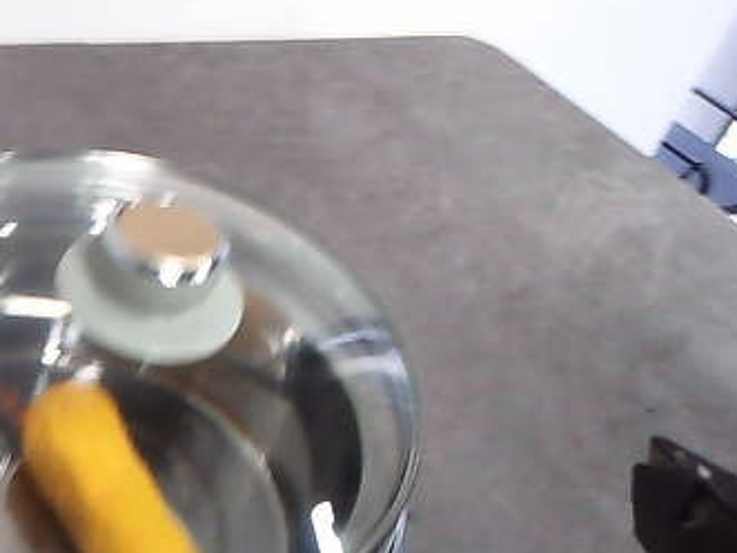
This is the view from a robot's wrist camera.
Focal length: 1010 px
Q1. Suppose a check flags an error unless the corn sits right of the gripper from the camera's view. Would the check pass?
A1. No.

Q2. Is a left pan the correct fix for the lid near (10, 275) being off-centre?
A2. Yes.

